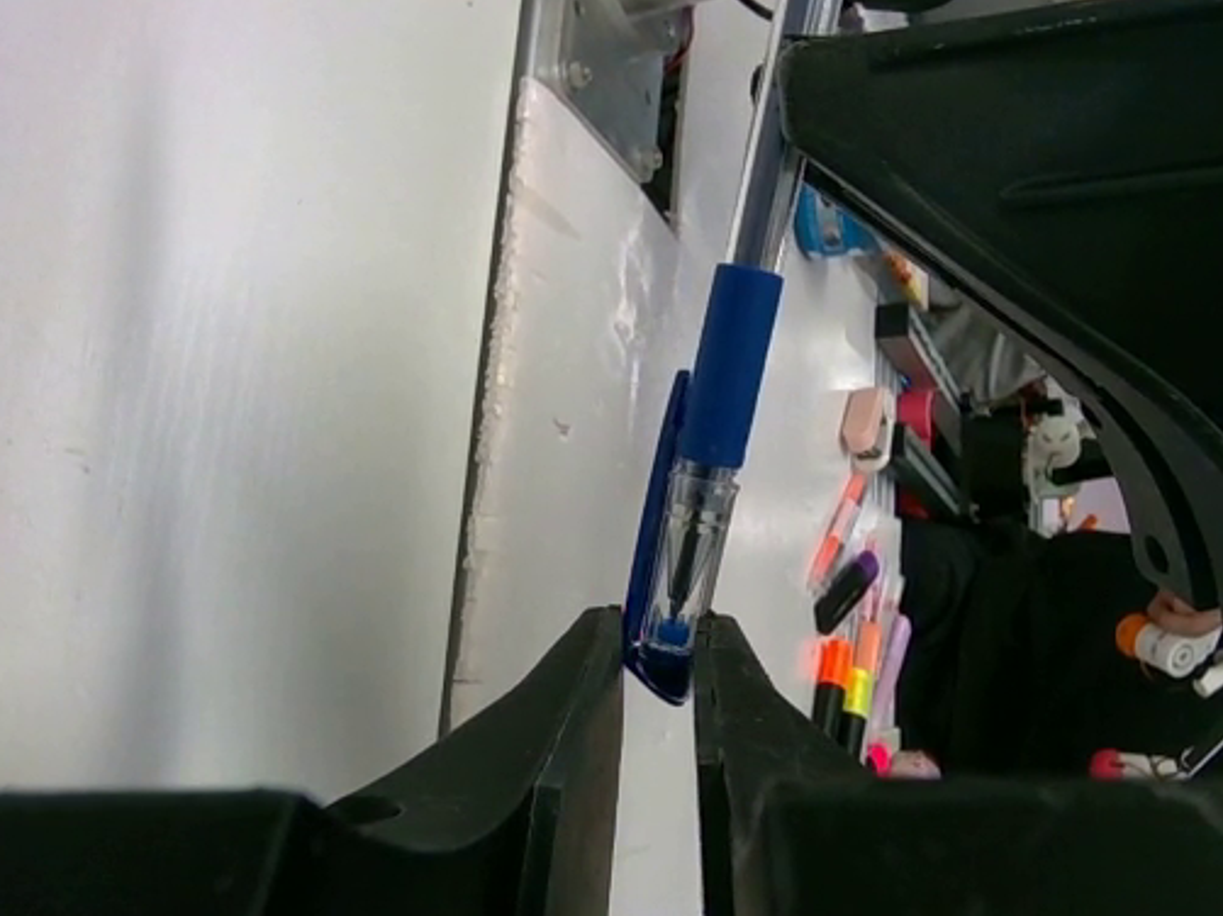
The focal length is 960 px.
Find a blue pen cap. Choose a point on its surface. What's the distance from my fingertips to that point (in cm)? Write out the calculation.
Where the fingertips would meet: pixel (652, 634), depth ≈ 14.9 cm
Blue pen cap: pixel (744, 300), depth ≈ 13.6 cm
Forward = object depth − fingertip depth = 13.6 − 14.9 = -1.3 cm
Right of the fingertips ≈ 1.4 cm
Down from the fingertips ≈ -4.9 cm
Distance = √(forward² + right² + down²) = √((-1.3)² + 1.4² + (-4.9)²) = 5.3 cm
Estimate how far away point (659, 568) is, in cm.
14.4
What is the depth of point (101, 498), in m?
0.203
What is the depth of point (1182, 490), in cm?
15.0
